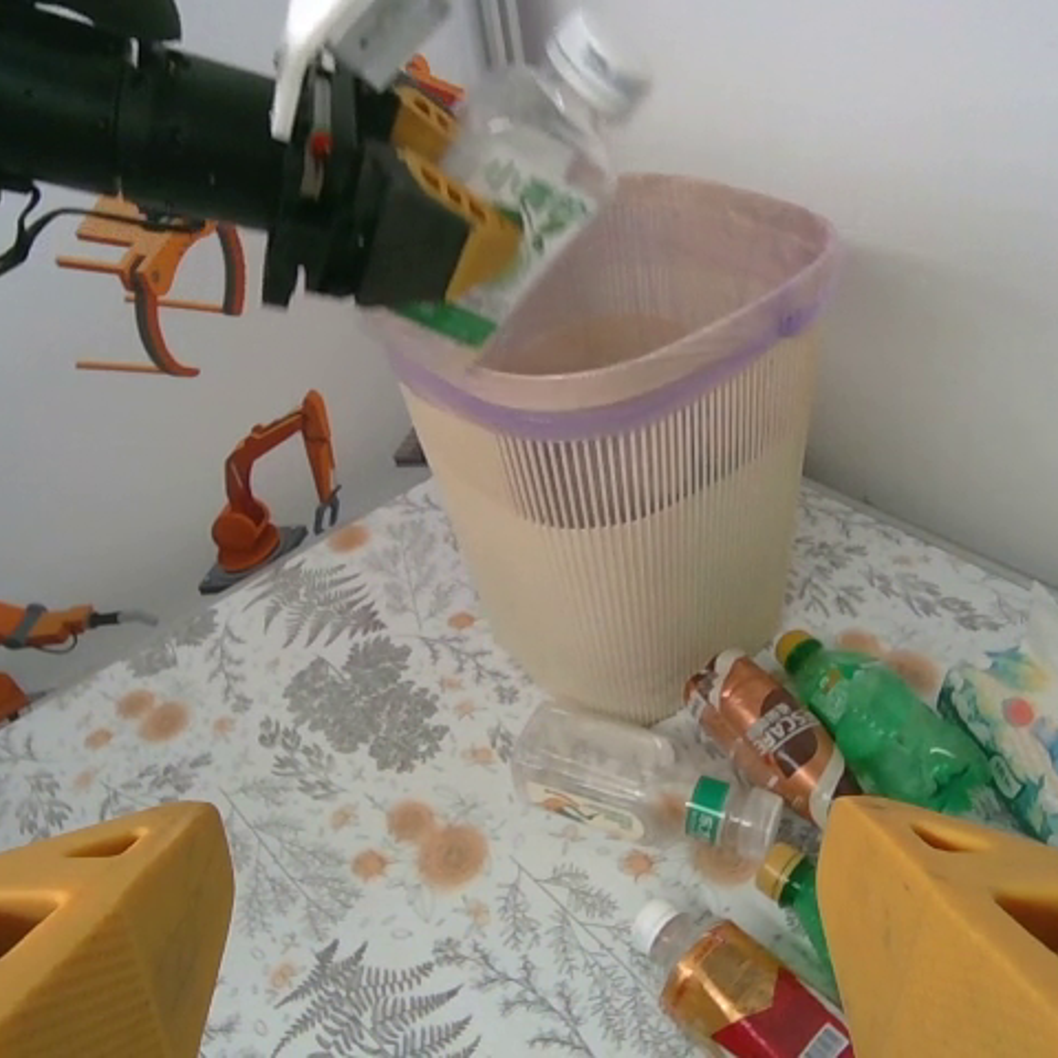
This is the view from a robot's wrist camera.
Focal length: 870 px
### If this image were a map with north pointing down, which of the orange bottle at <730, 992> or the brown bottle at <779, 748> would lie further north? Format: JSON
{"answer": "the orange bottle"}

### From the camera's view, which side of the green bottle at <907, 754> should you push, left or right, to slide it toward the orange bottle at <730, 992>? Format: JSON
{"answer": "right"}

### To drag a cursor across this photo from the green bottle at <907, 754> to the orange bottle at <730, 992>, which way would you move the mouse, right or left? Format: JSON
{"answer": "left"}

